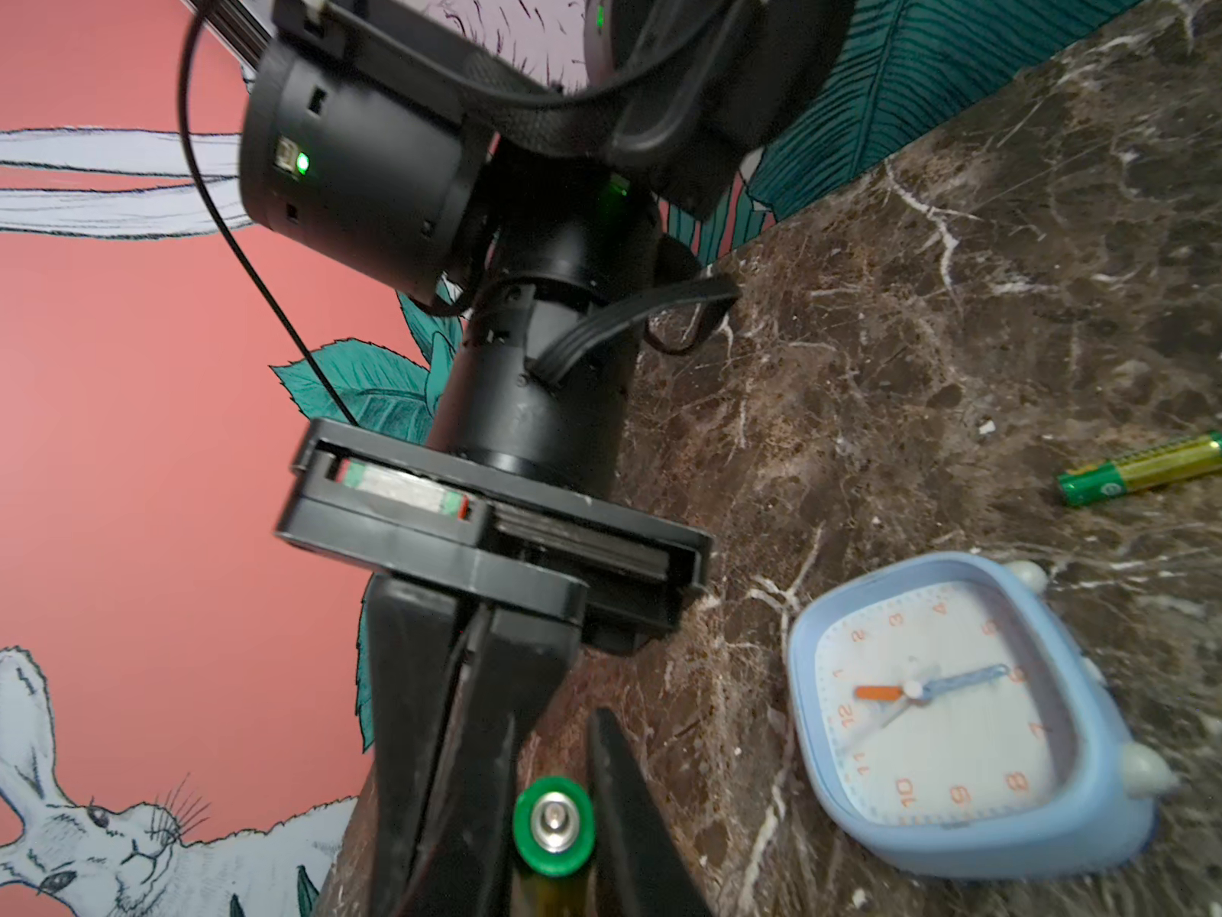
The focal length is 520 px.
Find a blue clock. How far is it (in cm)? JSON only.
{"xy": [954, 714], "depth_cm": 17.6}
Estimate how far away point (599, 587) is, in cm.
12.6
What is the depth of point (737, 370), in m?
0.43
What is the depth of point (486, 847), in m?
0.07
